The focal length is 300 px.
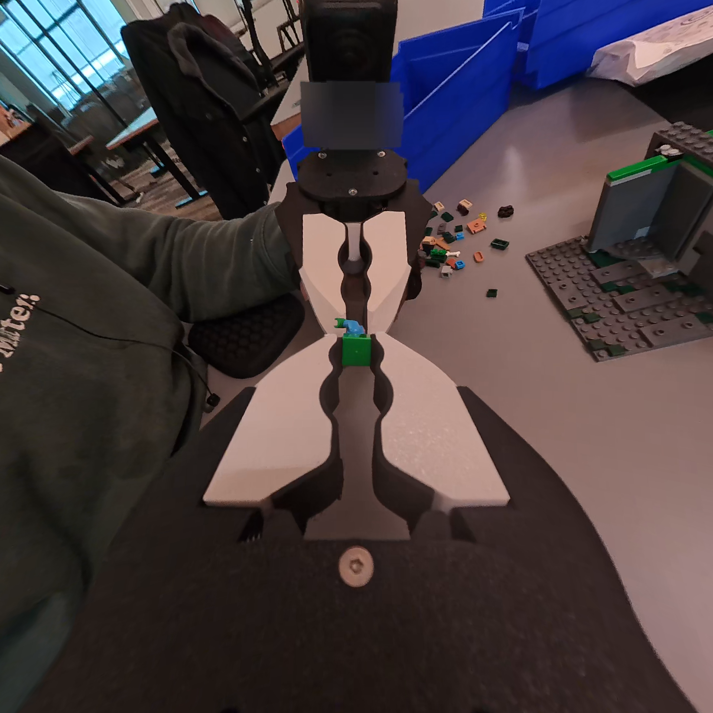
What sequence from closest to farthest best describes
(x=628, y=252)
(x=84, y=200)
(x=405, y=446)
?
(x=405, y=446) → (x=628, y=252) → (x=84, y=200)

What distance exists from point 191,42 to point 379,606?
1682 mm

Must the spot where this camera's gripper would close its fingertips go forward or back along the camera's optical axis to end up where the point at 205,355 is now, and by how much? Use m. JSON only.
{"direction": "forward", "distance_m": 0.229}

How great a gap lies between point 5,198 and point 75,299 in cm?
10.4

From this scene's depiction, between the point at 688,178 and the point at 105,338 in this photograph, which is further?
the point at 105,338

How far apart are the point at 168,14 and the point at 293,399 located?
65.85 inches

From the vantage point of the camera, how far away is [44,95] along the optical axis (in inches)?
171.13

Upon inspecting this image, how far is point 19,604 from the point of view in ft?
0.623

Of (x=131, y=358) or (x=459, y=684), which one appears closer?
(x=459, y=684)

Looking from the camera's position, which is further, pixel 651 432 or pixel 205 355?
pixel 205 355

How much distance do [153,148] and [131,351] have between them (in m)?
3.494

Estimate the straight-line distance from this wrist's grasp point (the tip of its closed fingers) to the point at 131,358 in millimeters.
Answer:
260

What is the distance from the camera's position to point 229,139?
3.564 feet

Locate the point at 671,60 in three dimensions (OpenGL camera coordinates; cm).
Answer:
(31.3, 29.5, -29.8)

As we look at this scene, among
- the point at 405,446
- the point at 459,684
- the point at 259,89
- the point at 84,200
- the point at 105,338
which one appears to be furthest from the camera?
the point at 259,89

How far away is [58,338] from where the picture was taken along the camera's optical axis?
250mm

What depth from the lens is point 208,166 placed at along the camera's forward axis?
1.125 meters

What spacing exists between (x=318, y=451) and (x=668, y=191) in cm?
30.9

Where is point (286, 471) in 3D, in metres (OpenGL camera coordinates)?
(-0.016, -0.027, -0.069)

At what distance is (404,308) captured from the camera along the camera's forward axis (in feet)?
1.031

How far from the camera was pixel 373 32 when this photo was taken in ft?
0.456

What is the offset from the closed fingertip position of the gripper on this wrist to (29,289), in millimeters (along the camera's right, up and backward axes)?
(-273, 48, -106)

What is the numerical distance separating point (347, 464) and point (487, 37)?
587mm

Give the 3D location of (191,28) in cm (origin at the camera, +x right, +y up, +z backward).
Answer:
(-58.4, 116.4, -106.1)

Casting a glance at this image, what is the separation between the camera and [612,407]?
20.0cm

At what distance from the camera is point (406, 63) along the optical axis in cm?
51.2

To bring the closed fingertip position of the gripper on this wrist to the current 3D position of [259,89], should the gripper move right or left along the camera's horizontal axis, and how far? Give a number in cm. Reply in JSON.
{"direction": "left", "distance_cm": 43.8}
